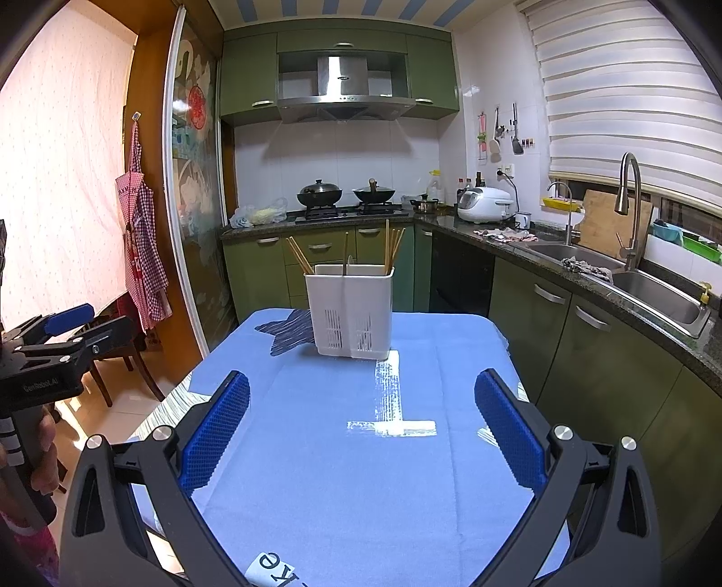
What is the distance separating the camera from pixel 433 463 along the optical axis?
28.2 cm

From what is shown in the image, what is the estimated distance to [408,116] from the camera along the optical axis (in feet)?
6.440

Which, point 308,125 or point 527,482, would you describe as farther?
point 308,125

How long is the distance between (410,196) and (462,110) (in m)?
0.855

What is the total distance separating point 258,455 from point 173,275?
114.5cm

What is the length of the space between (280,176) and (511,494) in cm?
230.5

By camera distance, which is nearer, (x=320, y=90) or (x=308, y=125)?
(x=320, y=90)

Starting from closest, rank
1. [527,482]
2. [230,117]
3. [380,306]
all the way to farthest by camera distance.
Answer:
[527,482]
[380,306]
[230,117]

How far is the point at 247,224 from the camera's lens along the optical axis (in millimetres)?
1802

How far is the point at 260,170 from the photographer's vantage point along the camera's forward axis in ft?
6.461

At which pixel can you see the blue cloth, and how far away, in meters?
(342, 451), 0.310 meters

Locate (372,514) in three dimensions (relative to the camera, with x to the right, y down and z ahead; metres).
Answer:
(0.014, 0.226, 0.226)

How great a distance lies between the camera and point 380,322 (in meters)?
0.457

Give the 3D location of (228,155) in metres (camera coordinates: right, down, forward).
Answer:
(-0.995, -1.086, 1.743)

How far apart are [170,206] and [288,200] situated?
1.221 meters

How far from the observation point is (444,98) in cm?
161.7

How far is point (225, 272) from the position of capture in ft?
5.701

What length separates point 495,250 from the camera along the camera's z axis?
0.957 m

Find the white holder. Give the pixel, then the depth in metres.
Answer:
(349, 311), 0.459 metres
